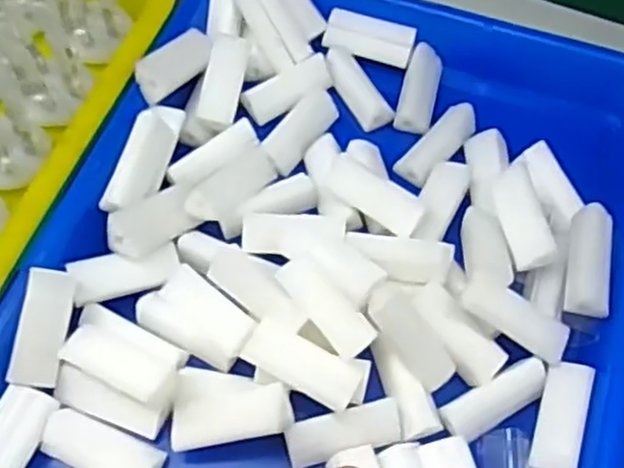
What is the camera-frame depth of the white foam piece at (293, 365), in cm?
29.0
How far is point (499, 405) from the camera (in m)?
0.292
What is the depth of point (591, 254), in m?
0.299
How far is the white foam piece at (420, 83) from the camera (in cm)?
36.7
